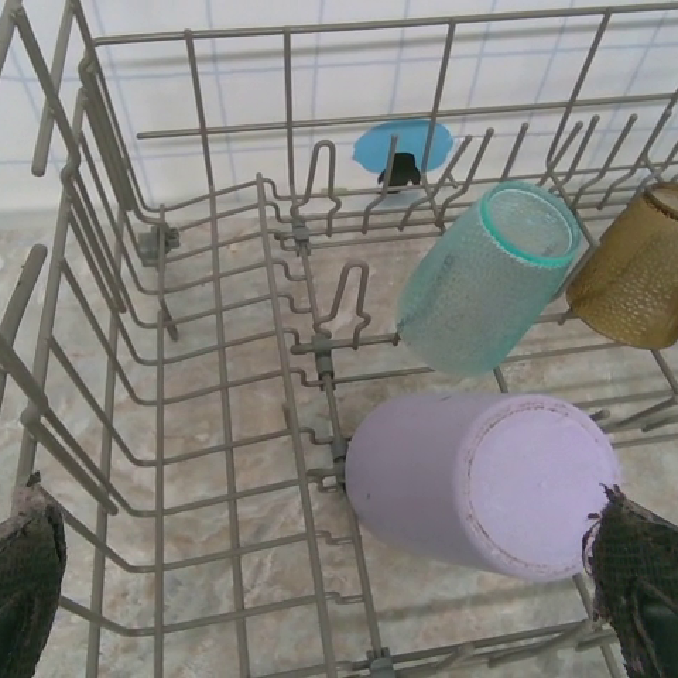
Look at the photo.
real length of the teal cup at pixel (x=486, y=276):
115 millimetres.
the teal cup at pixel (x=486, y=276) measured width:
66 millimetres.
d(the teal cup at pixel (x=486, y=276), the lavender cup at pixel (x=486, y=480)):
126 millimetres.
